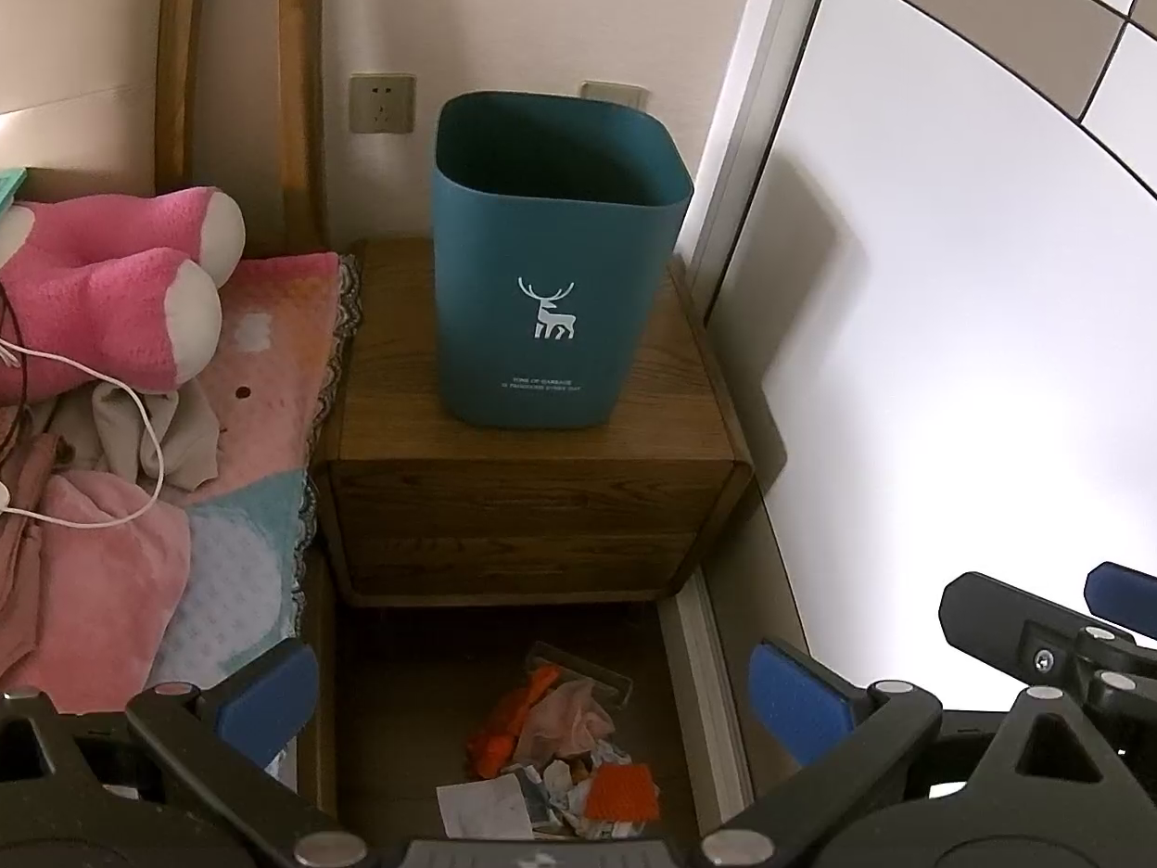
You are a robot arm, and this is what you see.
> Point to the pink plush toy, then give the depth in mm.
(108, 278), 498 mm
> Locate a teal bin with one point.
(555, 259)
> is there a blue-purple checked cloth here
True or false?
false
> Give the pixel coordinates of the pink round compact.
no pink round compact in this image
